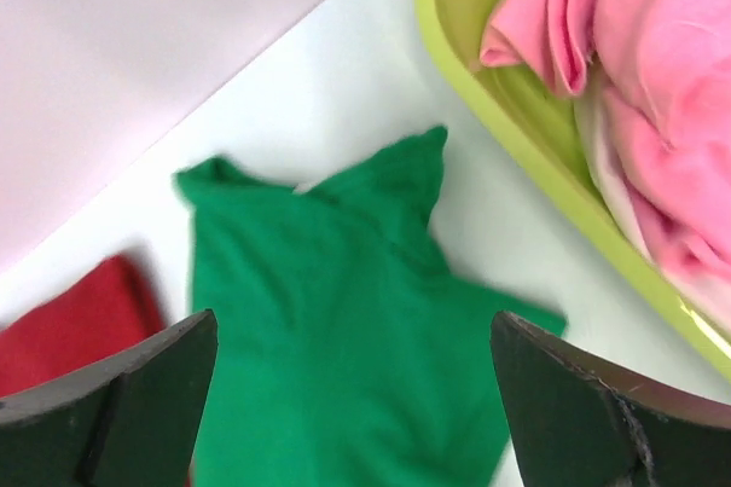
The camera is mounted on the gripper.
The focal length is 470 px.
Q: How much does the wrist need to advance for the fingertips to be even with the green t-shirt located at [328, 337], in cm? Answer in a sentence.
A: Along the tool axis, the green t-shirt located at [328, 337] sits beyond the tool tip by 7.1 cm.
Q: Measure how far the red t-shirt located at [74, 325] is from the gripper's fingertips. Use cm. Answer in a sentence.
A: The separation between the fingertips and the red t-shirt located at [74, 325] measures 30.2 cm.
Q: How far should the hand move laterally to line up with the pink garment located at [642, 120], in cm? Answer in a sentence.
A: The left/right displacement of the pink garment located at [642, 120] relative to the tool tip is 11.5 cm to the right.
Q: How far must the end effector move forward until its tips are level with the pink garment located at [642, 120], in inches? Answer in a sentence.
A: The gripper's remaining advance to be level with the pink garment located at [642, 120] is 3.2 in.
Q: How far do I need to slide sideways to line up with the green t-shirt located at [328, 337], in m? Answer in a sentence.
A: The arm's lateral step to align the jaws with the green t-shirt located at [328, 337] is 0.017 m to the left.
